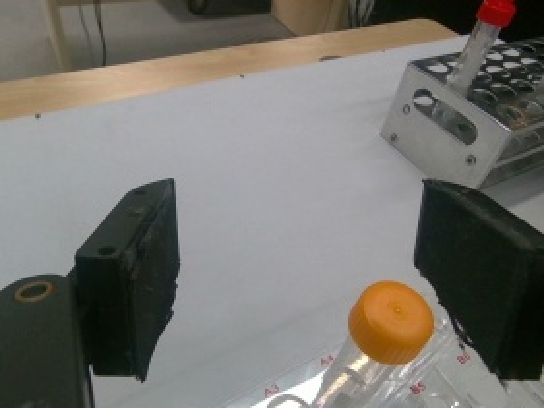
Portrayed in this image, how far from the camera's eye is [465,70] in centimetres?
31.5

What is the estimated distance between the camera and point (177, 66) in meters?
0.479

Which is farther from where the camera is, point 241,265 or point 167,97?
point 167,97

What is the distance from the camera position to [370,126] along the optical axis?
0.401 m

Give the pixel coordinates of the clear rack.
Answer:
(465,401)

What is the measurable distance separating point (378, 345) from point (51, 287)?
0.272 feet

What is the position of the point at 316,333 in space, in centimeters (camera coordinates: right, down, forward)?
(2.5, 7.4, 24.2)

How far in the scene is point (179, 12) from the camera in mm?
2243

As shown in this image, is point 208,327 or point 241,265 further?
point 241,265

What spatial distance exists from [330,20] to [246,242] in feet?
6.073

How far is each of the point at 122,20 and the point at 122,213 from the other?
7.665ft

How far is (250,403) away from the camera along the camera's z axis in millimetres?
209

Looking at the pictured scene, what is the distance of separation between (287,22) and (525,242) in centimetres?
239.5

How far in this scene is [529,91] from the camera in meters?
0.331

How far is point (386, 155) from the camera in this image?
0.373m

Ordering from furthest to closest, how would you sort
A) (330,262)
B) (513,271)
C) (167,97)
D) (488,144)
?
(167,97) → (488,144) → (330,262) → (513,271)

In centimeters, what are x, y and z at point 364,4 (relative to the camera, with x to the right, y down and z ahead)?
(45.9, -99.1, 209.8)

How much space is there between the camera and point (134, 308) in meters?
0.070
